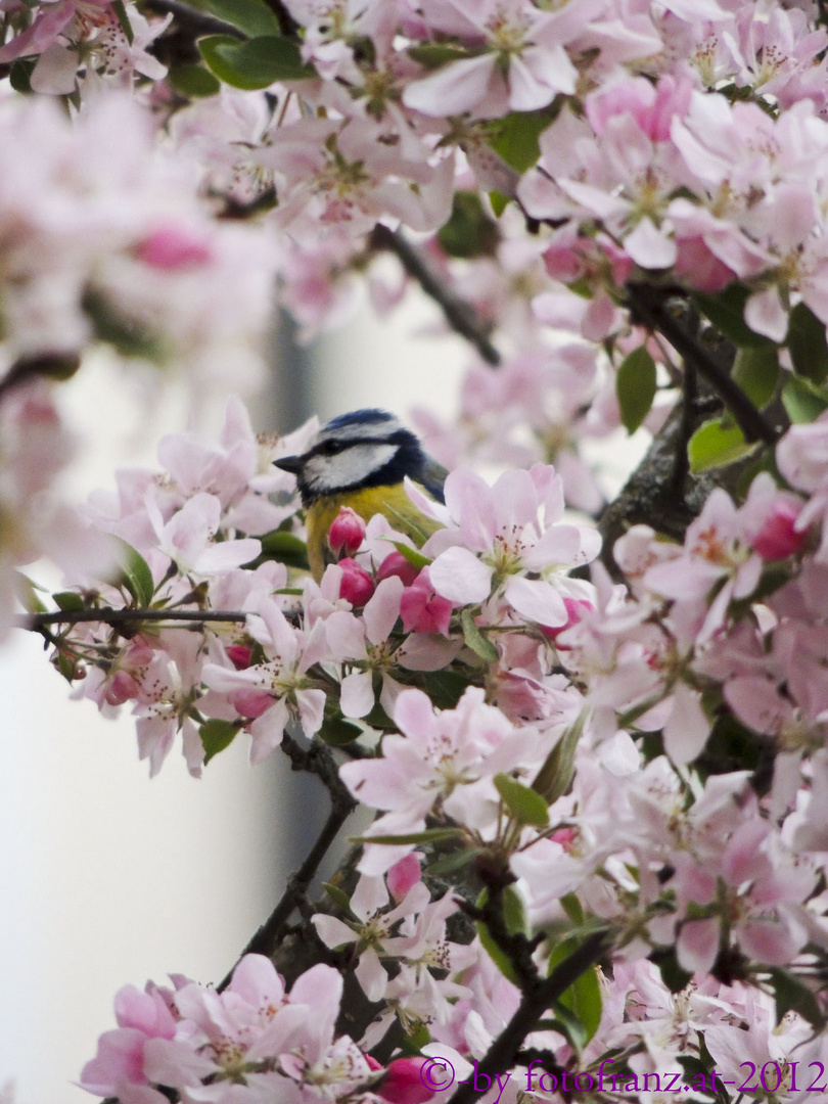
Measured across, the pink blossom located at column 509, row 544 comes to 35 mm.
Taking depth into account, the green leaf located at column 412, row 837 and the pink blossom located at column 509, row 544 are 80 mm apart.
